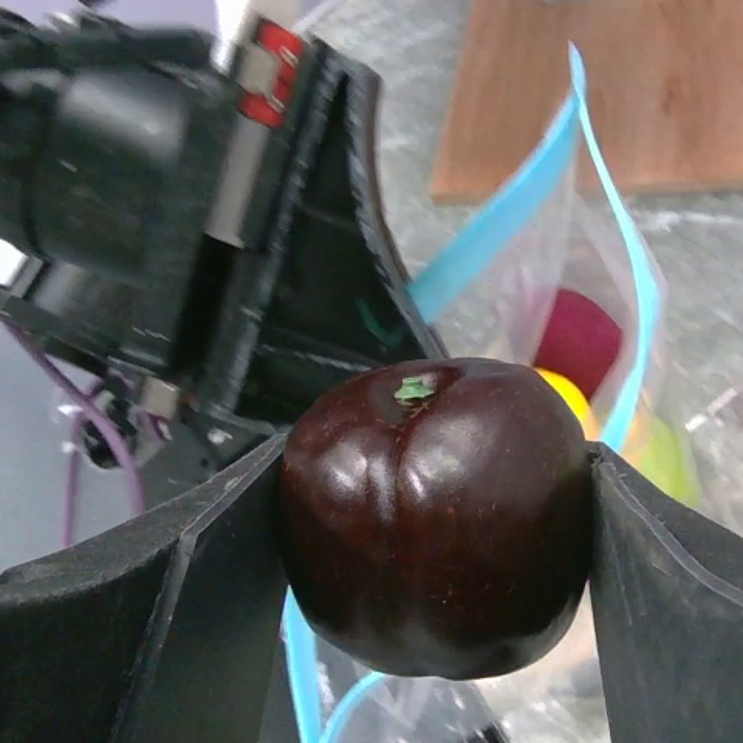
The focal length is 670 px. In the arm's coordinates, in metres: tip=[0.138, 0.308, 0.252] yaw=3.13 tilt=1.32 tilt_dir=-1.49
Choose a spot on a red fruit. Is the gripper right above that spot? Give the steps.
Red fruit: pixel (434, 496)
Spot straight below the gripper: (441, 452)
Gap right in the image ≈ 0.012 m
Gap up in the image ≈ -0.019 m
Image right, in the arm's axes = (cos(yaw), sin(yaw)) = (cos(3.13), sin(3.13)) = (-1.000, 0.012)
Image up, in the arm's axes = (-sin(yaw), cos(yaw)) = (-0.012, -1.000)
Move = gap right · image right + gap up · image up = 0.012 · (-1.000, 0.012) + (-0.019) · (-0.012, -1.000) = (-0.012, 0.019) m
Target = tip + move = (0.138, 0.308) + (-0.012, 0.019) = (0.126, 0.327) m
Distance to move = √((-0.012)² + 0.019²) = 0.022 m
Lined up (within 0.02 m)? 0.022 ≥ 0.02, so no
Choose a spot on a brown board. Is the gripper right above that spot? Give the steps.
Brown board: pixel (671, 50)
Spot straight below the gripper: (441, 452)
Gap right in the image ≈ 0.077 m
Gap up in the image ≈ 0.348 m
Image right, in the arm's axes = (cos(yaw), sin(yaw)) = (cos(3.13), sin(3.13)) = (-1.000, 0.012)
Image up, in the arm's axes = (-sin(yaw), cos(yaw)) = (-0.012, -1.000)
Move = gap right · image right + gap up · image up = 0.077 · (-1.000, 0.012) + 0.348 · (-0.012, -1.000) = (-0.081, -0.347) m
Target = tip + move = (0.138, 0.308) + (-0.081, -0.347) = (0.057, -0.039) m
Distance to move = √((-0.081)² + (-0.347)²) = 0.356 m
Lined up (within 0.02 m)? 0.356 ≥ 0.02, so no
